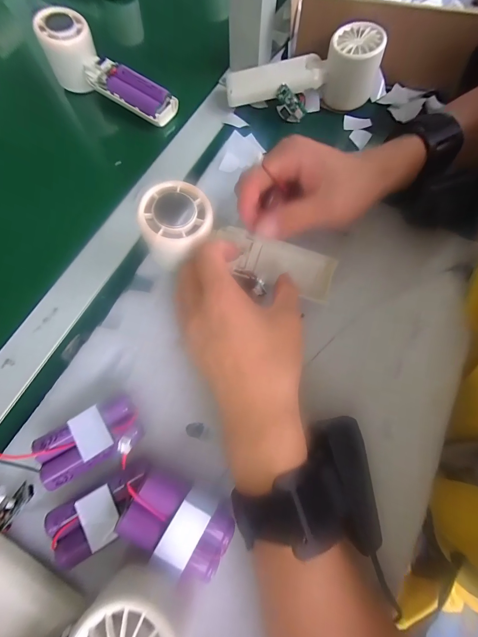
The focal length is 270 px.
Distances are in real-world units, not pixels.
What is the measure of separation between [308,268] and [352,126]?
206 mm

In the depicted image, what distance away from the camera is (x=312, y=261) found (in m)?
0.241

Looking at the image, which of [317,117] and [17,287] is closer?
[317,117]

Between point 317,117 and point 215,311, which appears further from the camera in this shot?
point 317,117

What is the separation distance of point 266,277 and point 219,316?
80mm

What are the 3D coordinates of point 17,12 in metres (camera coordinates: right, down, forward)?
(-0.356, -0.492, 0.432)

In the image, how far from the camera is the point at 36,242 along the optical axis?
538 mm

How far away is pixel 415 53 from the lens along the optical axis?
0.316m

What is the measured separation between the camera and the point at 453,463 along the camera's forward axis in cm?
23.5

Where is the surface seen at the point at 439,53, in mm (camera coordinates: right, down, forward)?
(228, -302, 313)

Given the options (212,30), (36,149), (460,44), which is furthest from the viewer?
(212,30)

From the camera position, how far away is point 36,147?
1.495ft

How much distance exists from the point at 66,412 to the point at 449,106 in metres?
0.416

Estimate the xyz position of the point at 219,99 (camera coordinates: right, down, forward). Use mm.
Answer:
(-24, -267, 332)

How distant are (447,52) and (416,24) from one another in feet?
0.190

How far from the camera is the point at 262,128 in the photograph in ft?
1.031

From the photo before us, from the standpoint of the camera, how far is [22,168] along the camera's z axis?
472 millimetres

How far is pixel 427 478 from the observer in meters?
0.193

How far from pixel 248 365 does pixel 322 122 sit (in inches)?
12.50

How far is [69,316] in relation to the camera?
0.810ft

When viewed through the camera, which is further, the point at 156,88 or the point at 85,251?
the point at 156,88

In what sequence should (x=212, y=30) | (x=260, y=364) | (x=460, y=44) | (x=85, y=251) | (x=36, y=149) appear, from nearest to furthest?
(x=260, y=364) → (x=85, y=251) → (x=460, y=44) → (x=36, y=149) → (x=212, y=30)

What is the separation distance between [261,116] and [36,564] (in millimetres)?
449
